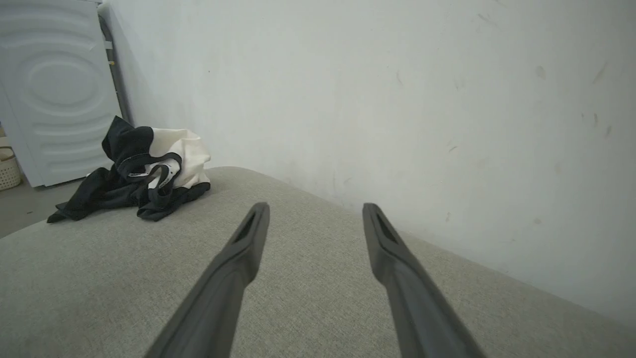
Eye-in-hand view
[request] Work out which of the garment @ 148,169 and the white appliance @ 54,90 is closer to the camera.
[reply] The garment
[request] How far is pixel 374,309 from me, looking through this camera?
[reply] 0.245 meters
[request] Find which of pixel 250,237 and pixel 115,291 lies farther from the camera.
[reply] Pixel 115,291
